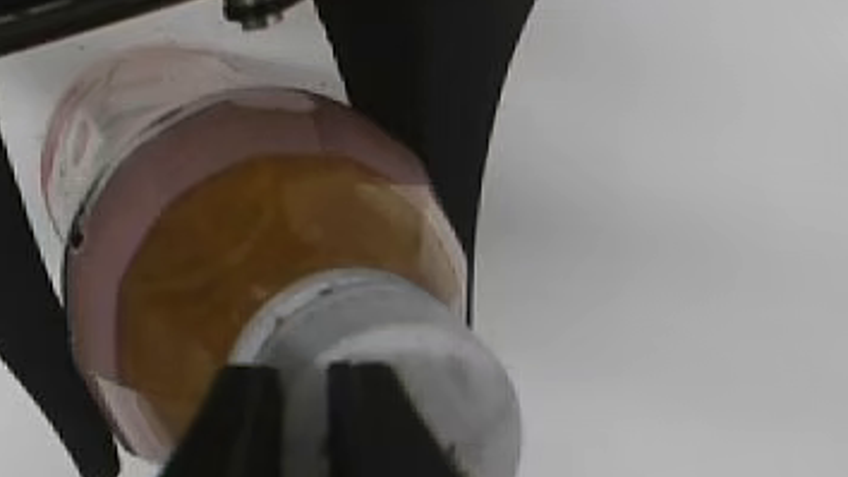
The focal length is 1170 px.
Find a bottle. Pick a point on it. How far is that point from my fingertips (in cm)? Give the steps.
Where the fingertips would meet: pixel (308, 457), depth ≈ 12.1 cm
Bottle: pixel (245, 243), depth ≈ 14.5 cm
Forward = object depth − fingertip depth = 14.5 − 12.1 = 2.4 cm
Right of the fingertips ≈ -0.8 cm
Down from the fingertips ≈ -2.1 cm
Total distance = √(forward² + right² + down²) = √(2.4² + (-0.8)² + (-2.1)²) = 3.3 cm
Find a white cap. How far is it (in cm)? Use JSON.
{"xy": [456, 389], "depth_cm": 11.6}
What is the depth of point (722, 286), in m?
0.37
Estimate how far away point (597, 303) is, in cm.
35.7
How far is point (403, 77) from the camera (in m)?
0.18
